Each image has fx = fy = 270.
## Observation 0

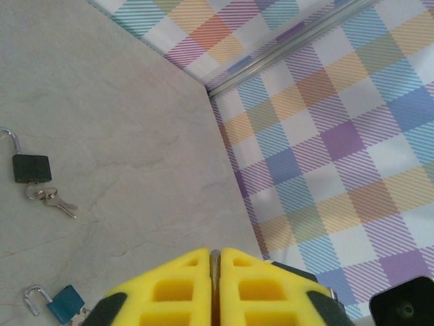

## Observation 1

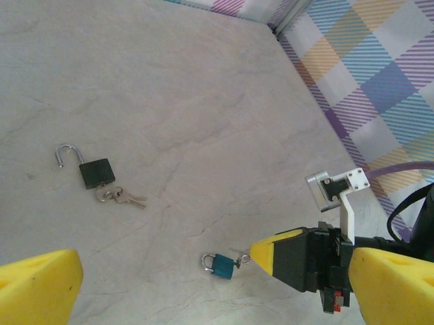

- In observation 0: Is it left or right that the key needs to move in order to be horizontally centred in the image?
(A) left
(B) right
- B
